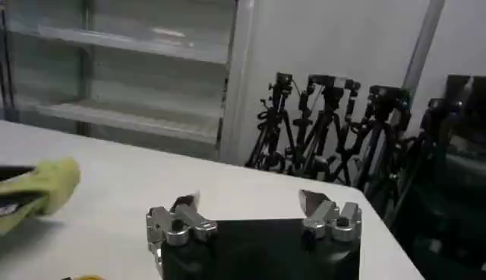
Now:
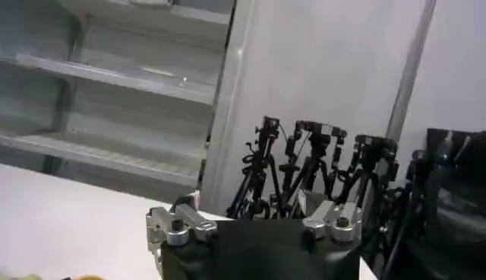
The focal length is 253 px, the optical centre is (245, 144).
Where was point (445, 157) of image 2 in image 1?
[460, 104]
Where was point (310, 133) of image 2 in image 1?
[323, 87]
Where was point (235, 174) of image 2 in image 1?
[252, 130]
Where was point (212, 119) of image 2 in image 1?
[226, 78]
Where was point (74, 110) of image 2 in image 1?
[96, 78]
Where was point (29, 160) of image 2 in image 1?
[63, 127]
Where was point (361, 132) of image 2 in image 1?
[378, 81]
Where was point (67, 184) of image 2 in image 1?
[105, 145]
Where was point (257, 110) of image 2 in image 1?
[269, 66]
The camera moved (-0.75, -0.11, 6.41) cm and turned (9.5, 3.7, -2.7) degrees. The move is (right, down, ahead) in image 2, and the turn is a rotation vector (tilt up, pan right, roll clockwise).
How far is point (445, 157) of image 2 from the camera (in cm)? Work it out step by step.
Match in image 1: (460, 104)
Lens distortion: small
Without the rotation = (460, 104) rotated by (-9.5, -3.7, 2.7) degrees = (432, 156)
Parallax in x = 432 − 445 = -13 px
Pixels from centre = 432 − 245 = 187 px
Depth = (focal length × move right − pixels from centre × move ahead) ÷ parallax = (253 × (-0.75) − 187 × 6.41) ÷ (-13) = (-189.75 − 1198.67) ÷ (-13) = -1388.42 ÷ (-13) = 106.8 cm
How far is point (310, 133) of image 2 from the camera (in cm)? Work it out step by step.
Match in image 1: (323, 87)
Lens distortion: small
Without the rotation = (323, 87) rotated by (-9.5, -3.7, 2.7) degrees = (305, 134)
Parallax in x = 305 − 310 = -5 px, too small to triangulate
Depth by eye ≈ 128.2 cm
